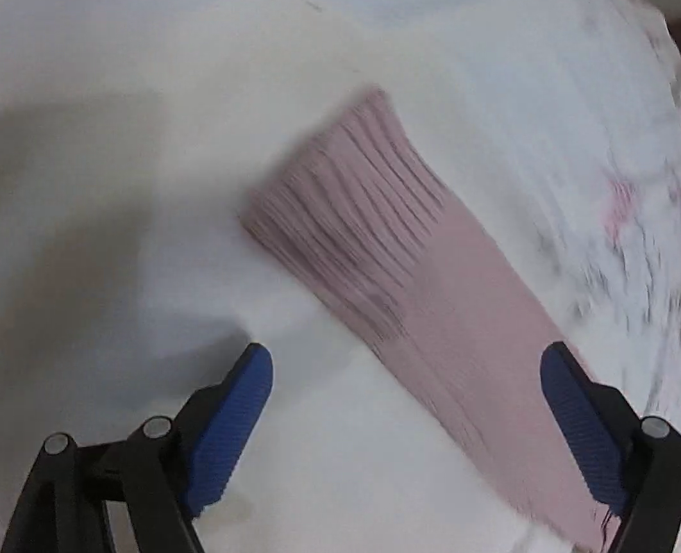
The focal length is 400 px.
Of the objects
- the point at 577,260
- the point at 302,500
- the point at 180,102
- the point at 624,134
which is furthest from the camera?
the point at 624,134

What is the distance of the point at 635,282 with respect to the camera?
15.43 inches

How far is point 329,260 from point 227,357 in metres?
0.06

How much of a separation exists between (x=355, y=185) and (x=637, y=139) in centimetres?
55.2

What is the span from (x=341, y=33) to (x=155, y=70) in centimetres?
9.0

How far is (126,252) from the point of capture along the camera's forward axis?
0.12 meters

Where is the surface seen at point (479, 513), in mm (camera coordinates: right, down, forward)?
(80, 151, 203)

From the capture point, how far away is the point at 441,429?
19.2 centimetres

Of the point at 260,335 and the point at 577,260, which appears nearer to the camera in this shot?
the point at 260,335

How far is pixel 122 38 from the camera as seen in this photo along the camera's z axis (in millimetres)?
108

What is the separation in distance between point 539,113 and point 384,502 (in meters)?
0.30

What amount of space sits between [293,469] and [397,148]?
15.2 cm

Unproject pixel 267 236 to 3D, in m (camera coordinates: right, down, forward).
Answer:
(-0.028, -0.015, 0.146)

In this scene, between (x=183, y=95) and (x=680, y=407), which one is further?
(x=680, y=407)

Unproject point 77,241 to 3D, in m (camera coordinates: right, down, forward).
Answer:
(-0.087, -0.009, 0.107)

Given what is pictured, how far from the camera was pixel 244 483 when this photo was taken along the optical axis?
0.447ft

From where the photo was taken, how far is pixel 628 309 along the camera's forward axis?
36.8cm

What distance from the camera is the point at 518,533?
0.731 ft

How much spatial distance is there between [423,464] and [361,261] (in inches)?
4.28

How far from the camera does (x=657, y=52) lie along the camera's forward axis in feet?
2.33

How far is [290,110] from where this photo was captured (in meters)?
0.15

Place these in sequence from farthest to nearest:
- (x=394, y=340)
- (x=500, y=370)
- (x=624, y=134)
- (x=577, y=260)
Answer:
(x=624, y=134) → (x=577, y=260) → (x=500, y=370) → (x=394, y=340)

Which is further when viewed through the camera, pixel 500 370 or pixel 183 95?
pixel 500 370
